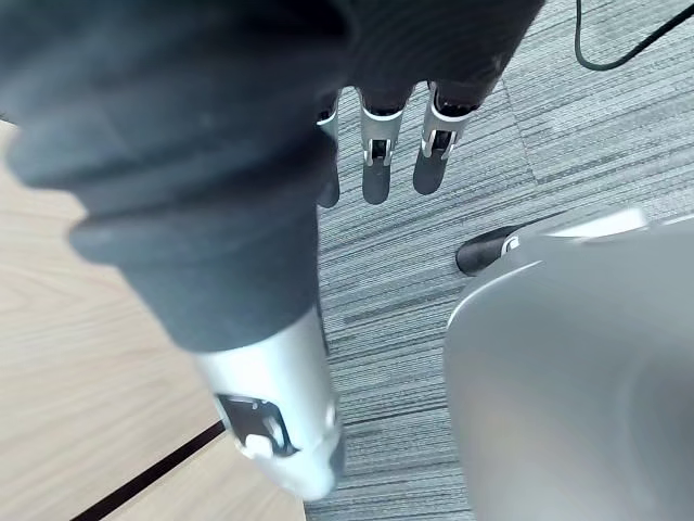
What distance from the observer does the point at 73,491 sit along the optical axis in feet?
1.030

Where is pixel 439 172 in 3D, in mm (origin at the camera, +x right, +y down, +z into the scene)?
(46, -46, 150)

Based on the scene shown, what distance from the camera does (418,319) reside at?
0.594 meters

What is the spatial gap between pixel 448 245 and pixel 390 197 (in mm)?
137

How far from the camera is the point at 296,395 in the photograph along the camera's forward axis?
0.062 meters

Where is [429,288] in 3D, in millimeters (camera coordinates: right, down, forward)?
(162, 28, 586)

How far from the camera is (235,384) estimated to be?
6.0 cm

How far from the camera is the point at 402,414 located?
0.607m

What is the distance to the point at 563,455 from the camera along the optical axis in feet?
0.478

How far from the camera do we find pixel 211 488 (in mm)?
486

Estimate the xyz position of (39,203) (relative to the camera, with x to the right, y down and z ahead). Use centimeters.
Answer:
(-34.2, -7.9, 37.0)

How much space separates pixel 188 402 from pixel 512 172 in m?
0.617

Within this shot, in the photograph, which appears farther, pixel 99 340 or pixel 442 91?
pixel 99 340

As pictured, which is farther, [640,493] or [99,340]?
[99,340]

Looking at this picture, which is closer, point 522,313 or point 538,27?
point 522,313

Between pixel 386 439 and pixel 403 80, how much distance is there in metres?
0.661

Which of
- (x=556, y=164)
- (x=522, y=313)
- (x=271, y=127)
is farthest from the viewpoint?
(x=556, y=164)

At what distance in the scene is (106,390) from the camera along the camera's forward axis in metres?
0.371

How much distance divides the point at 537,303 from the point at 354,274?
45.6 centimetres

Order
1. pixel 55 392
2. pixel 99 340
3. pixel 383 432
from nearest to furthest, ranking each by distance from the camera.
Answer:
pixel 55 392 < pixel 99 340 < pixel 383 432

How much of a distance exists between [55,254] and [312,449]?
440 millimetres

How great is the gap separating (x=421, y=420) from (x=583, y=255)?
50.2 cm

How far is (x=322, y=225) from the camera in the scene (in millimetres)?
647
